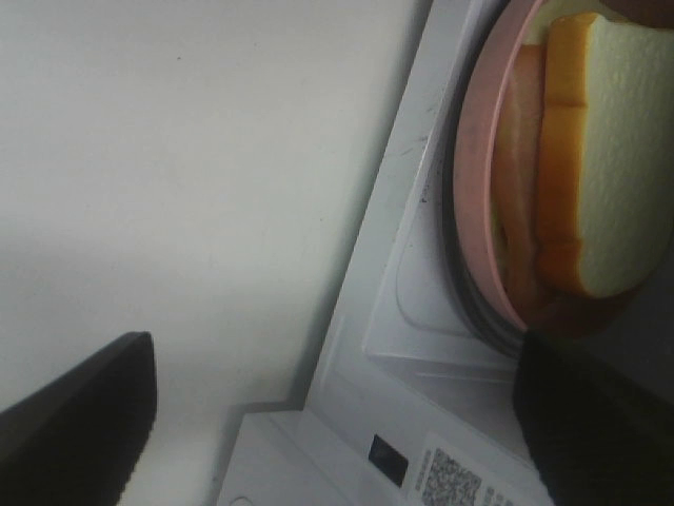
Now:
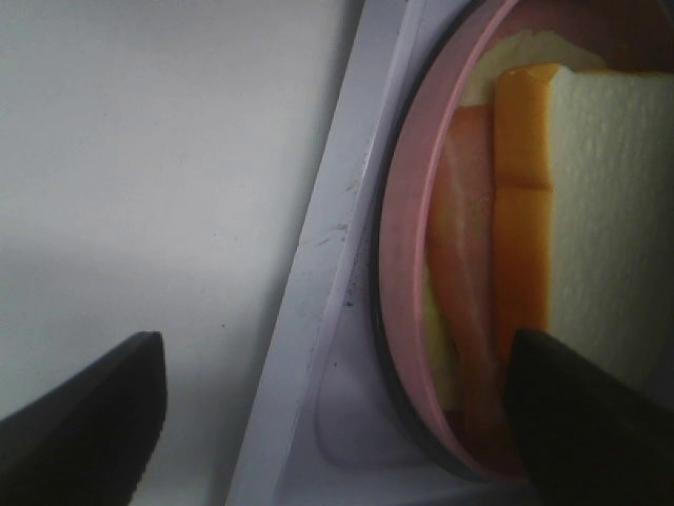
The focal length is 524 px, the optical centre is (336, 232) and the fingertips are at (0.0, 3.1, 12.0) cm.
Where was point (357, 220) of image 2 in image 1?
[435, 134]
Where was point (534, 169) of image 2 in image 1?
[574, 90]
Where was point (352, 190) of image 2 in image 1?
[432, 111]
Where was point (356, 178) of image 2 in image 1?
[436, 102]
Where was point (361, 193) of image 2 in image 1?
[439, 113]
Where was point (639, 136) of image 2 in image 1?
[653, 75]
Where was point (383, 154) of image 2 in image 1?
[458, 84]
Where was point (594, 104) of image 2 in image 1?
[621, 46]
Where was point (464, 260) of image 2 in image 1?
[517, 164]
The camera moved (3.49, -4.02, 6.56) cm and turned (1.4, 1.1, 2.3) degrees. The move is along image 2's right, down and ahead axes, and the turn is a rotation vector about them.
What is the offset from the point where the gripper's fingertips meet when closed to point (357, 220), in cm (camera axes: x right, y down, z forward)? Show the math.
In image 1: (435, 134)
Lens distortion: small
With the camera's turn undone = (435, 134) rotated by (-1.4, -1.1, -2.3) degrees = (420, 144)
Parallax in y = 144 - 220 = -76 px
Pixels from centre = 144 - 232 = -88 px
Depth = (focal length · move down - pixels from centre · move ahead) / parallax = (524 · (-4.02) - (-88) · 6.56) / (-76) = (-2106.48 - (-577.28)) / (-76) = -1529.2 / (-76) = 20.1 cm
Right of the camera = (x - centre x) · depth / focal length = (357 - 336) · 20.1 / 524 = 0.8 cm
Down from the camera = (y - centre y) · depth / focal length = (220 - 232) · 20.1 / 524 = -0.5 cm
Offset = (right, down, depth) - fingertips = (0.8, -0.5, 20.1) - (0.0, 3.1, 12.0) = (0.8, -3.6, 8.1) cm
Between the fingers? no
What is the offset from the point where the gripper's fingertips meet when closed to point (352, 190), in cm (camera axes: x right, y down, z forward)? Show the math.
In image 1: (432, 111)
Lens distortion: small
With the camera's turn undone = (432, 111) rotated by (-1.4, -1.1, -2.3) degrees = (417, 121)
Parallax in y = 121 - 190 = -69 px
Pixels from centre = 121 - 232 = -111 px
Depth = (focal length · move down - pixels from centre · move ahead) / parallax = (524 · (-4.02) - (-111) · 6.56) / (-69) = (-2106.48 - (-728.16)) / (-69) = -1378.32 / (-69) = 20.0 cm
Right of the camera = (x - centre x) · depth / focal length = (352 - 336) · 20.0 / 524 = 0.6 cm
Down from the camera = (y - centre y) · depth / focal length = (190 - 232) · 20.0 / 524 = -1.6 cm
Offset = (right, down, depth) - fingertips = (0.6, -1.6, 20.0) - (0.0, 3.1, 12.0) = (0.6, -4.7, 8.0) cm
Between the fingers? no
